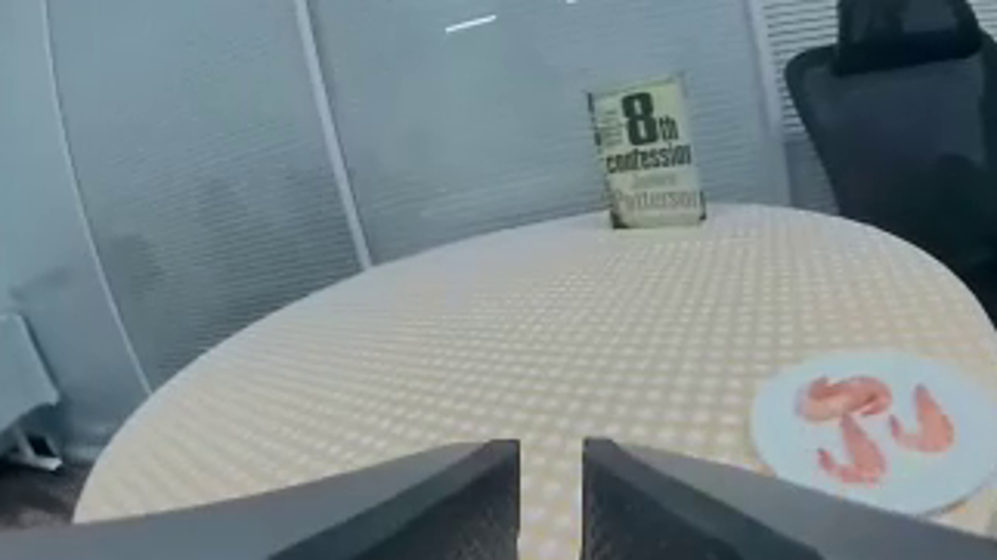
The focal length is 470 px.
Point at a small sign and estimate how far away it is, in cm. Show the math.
Position in the image: (642, 159)
Opposite edges: (601, 165), (692, 149)
Apparent size = √((692 − 601)² + (165 − 149)²) = 92 px
Physical size ≈ 16.2 cm
Depth = focal length × physical size ÷ apparent size = 470 × 16.2 ÷ 92 = 82.8 cm
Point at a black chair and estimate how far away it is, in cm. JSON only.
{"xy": [918, 122], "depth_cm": 83.5}
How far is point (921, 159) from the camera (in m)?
0.837
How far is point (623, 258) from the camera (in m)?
0.687
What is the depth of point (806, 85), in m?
0.908
